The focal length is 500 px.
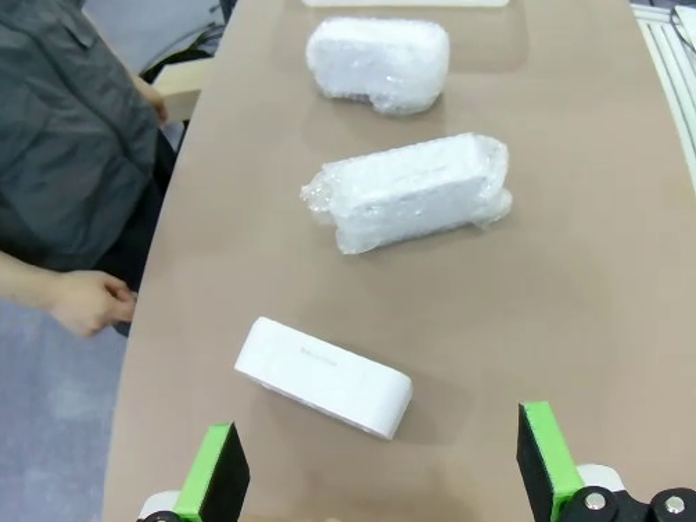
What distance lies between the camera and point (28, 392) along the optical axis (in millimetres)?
1539

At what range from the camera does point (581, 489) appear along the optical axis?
3.58 inches

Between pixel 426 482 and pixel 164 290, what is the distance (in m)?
0.321

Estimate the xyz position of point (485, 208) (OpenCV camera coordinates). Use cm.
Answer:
(12.8, -4.9, 45.4)

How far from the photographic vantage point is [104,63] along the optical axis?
617 millimetres

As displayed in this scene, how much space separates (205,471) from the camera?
116 mm

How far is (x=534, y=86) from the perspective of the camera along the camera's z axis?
21.53 inches

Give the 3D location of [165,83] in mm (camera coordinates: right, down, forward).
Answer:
(-659, -638, 1663)

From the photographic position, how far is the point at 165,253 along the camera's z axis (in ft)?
1.718

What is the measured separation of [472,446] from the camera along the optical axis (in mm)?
394

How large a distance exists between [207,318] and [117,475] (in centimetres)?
18.4

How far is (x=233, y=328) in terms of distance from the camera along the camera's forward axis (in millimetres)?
474

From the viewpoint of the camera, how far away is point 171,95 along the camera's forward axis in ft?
5.328

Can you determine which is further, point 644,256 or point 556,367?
point 644,256

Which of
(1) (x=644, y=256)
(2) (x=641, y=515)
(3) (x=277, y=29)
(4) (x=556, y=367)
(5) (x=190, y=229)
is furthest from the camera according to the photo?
(3) (x=277, y=29)

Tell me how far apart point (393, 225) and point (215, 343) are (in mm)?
202

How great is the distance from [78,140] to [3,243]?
0.170 meters

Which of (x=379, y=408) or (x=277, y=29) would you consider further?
(x=277, y=29)

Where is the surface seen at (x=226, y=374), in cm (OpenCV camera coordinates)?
(-11.4, 10.5, 45.5)

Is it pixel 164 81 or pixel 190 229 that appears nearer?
pixel 190 229

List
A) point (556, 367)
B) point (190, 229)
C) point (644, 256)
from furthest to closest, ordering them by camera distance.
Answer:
point (190, 229) > point (644, 256) > point (556, 367)

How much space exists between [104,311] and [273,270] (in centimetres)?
23.5

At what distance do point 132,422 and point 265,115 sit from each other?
375 millimetres
